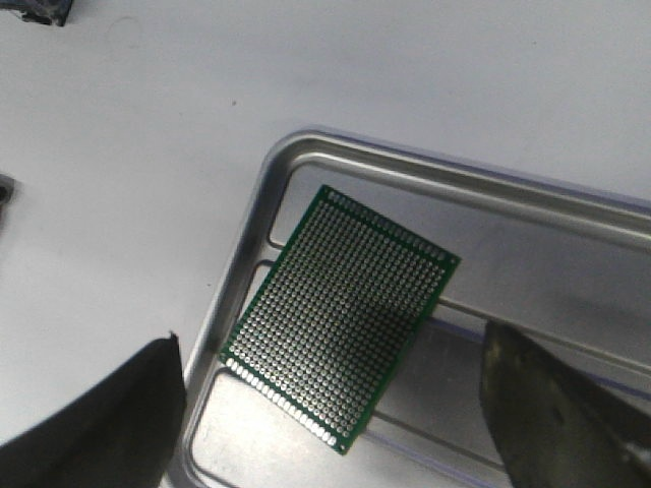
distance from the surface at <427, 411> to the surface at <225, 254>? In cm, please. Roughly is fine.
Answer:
Measured point to point, the surface at <427, 411> and the surface at <225, 254> are 10cm apart.
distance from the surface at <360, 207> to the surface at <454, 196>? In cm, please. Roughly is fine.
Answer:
Measured point to point, the surface at <360, 207> and the surface at <454, 196> are 4cm apart.
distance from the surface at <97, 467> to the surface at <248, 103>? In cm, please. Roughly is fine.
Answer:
Measured point to point, the surface at <97, 467> and the surface at <248, 103> are 17cm apart.
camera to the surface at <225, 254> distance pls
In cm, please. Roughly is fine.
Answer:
In camera coordinates, the surface at <225, 254> has a depth of 21cm.
